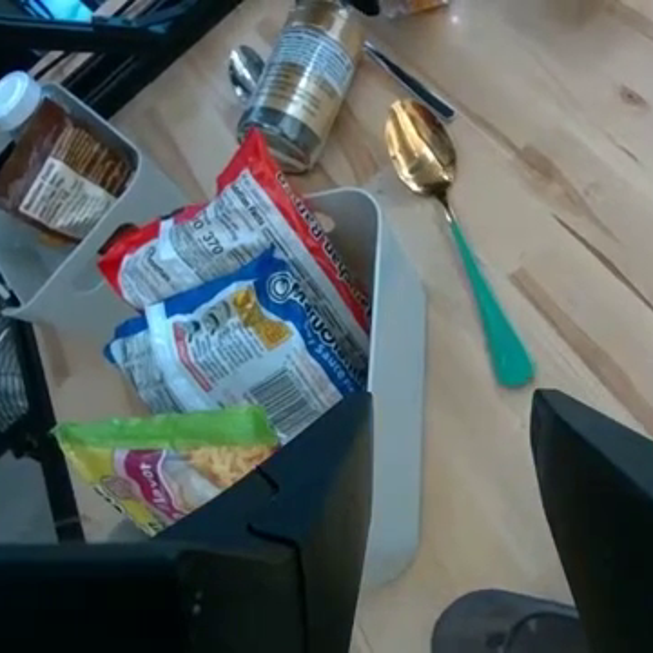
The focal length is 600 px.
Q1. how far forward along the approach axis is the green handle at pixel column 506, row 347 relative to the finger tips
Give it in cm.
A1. That'd be 20.1 cm.

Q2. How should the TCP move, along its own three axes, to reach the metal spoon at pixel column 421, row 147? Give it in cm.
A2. The fingertips will meet the metal spoon at pixel column 421, row 147 after a gripper-frame move of 0.3 cm to the left, 2.8 cm up and 28.8 cm forward.

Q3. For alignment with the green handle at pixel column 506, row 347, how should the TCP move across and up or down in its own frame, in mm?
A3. The gripper should go 42 mm to the right and 70 mm down.

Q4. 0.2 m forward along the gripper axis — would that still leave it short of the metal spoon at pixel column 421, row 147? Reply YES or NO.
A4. YES.

